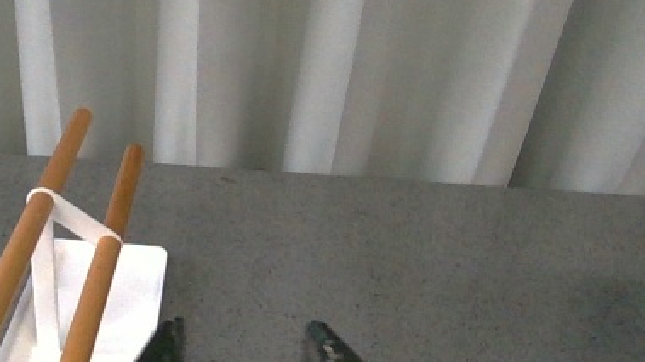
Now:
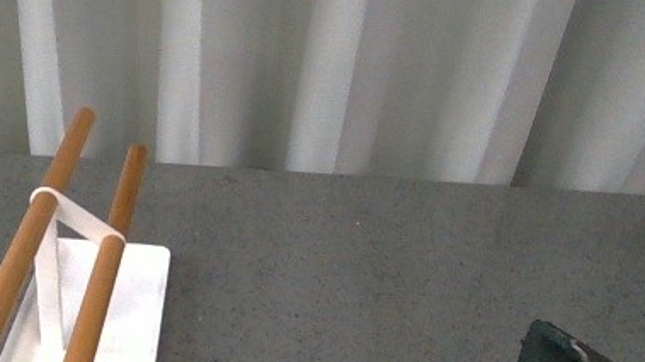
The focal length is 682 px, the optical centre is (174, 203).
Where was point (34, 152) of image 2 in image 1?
[32, 152]
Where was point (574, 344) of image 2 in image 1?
on the gripper
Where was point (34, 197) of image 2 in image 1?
[30, 198]
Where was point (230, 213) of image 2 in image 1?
[227, 214]
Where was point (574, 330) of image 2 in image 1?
[571, 331]
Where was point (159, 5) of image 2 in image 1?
[156, 6]
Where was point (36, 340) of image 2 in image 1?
[32, 341]
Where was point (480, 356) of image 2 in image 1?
[477, 357]
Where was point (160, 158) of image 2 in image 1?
[158, 159]
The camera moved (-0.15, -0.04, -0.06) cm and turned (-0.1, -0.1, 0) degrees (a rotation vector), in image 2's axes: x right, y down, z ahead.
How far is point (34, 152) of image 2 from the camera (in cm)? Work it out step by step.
Match in image 1: (32, 152)
Lens distortion: small
With the camera's turn undone = (32, 152) rotated by (0.1, 0.1, 0) degrees = (33, 151)
Disparity in x = 33 - 34 = -1 px, too small to triangulate
Depth ≈ 74.9 cm
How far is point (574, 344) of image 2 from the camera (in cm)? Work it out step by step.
Match in image 1: it moves with the camera, so can't triangulate
Depth ≈ 9.1 cm
